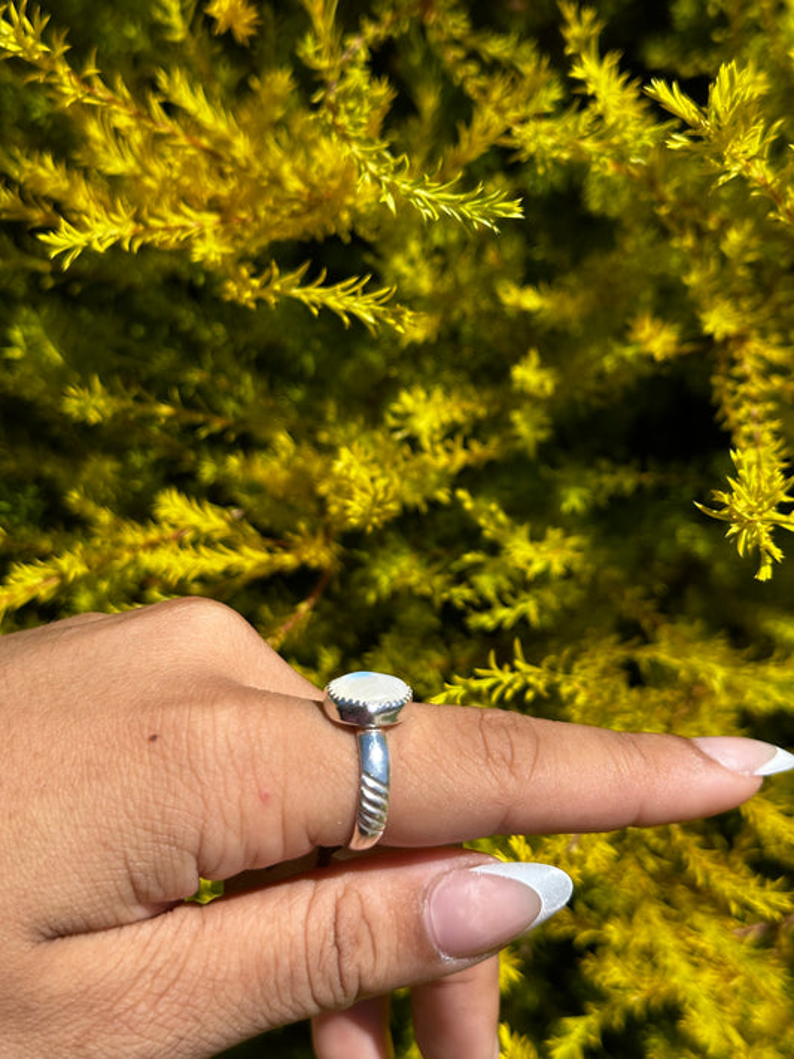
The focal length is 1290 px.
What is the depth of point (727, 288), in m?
0.21
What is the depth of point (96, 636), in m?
0.20
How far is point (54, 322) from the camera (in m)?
0.24
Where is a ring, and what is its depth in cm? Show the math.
Pixel: (370, 724)
Endpoints: (367, 672), (371, 846)
Size in pixels = sqrt((371 - 367)**2 + (846 - 672)**2) = 174 px
Physical size ~ 2.5 cm
Depth = focal length * physical size / size in pixels = 1290 * 2.5 / 174 = 18.5 cm
